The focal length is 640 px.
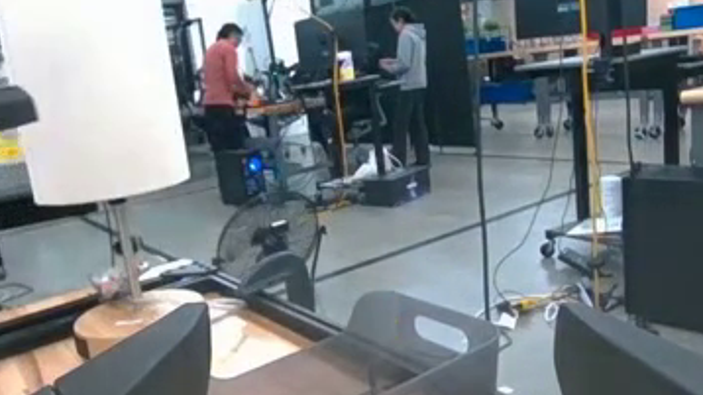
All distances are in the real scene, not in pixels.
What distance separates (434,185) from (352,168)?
0.646 m

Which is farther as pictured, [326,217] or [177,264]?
[326,217]

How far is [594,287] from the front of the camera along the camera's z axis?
8.576ft

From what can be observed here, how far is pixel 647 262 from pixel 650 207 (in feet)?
0.681

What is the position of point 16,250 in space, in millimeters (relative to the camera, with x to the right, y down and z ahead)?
(-2305, 366, 4294)

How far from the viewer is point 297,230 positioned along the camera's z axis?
3.414 m

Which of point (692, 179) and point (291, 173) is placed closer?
point (692, 179)

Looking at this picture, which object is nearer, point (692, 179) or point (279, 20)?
point (692, 179)

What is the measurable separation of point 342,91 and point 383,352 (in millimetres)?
4313

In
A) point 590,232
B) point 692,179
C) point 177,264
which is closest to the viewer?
point 177,264

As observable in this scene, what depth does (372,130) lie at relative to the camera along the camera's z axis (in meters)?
4.799

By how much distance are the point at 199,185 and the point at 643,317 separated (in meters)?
3.804

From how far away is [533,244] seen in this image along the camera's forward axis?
135.83 inches

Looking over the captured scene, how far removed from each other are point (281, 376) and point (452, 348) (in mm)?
131

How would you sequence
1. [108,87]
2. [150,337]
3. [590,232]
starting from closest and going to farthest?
[150,337], [108,87], [590,232]

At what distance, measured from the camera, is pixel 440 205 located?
4384 millimetres

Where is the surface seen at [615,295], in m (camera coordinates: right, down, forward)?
(1.040, 0.389, 2.530)

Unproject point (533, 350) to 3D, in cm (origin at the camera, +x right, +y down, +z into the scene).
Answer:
(65.4, 55.4, 230.1)

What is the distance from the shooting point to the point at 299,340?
24.88 inches

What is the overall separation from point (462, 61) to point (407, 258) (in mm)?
2016

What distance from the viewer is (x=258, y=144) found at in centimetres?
457.7

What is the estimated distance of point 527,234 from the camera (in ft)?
11.795

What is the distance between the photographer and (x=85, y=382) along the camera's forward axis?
0.072 meters
